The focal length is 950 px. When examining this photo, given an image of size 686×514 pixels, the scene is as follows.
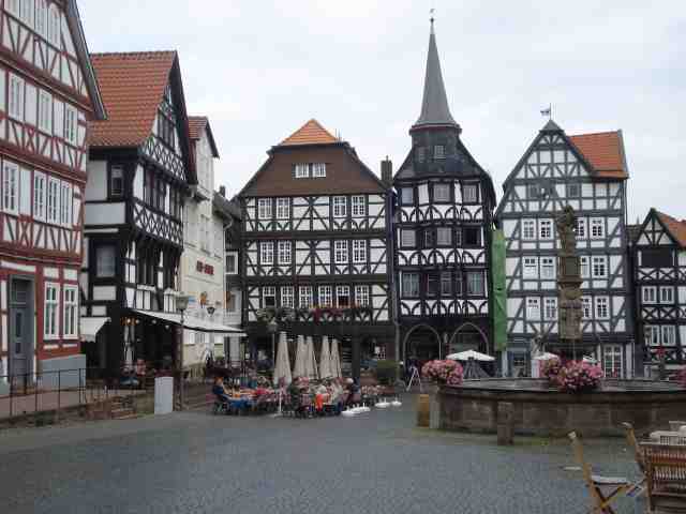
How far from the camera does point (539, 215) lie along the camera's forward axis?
54031mm

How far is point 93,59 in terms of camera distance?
120 ft

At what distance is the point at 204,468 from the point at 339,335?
123 ft

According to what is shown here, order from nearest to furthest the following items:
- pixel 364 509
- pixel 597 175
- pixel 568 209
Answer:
pixel 364 509 → pixel 568 209 → pixel 597 175

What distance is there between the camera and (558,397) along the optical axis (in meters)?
18.5

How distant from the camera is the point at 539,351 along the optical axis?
50.9 m

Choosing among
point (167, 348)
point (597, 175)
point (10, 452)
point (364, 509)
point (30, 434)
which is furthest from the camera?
point (597, 175)

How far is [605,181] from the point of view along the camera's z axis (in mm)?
53312

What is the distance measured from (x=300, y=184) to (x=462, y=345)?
12.7 m

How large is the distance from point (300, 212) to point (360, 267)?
183 inches

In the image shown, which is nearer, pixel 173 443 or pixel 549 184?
pixel 173 443

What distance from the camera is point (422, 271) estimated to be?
53.3m

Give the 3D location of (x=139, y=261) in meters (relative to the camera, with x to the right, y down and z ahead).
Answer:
(-7.14, 0.17, 33.47)

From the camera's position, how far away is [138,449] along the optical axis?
650 inches

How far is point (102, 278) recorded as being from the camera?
32031 millimetres

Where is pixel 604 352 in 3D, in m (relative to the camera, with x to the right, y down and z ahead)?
(14.46, 5.31, 52.72)

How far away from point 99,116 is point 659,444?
79.4 ft

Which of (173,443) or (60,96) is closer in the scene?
(173,443)

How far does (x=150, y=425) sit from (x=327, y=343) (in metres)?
13.9

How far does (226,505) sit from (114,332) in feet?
72.1

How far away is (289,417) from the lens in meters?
26.5

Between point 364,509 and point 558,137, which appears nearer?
point 364,509

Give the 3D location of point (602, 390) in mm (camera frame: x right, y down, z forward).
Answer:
(5258, 2700, 19250)
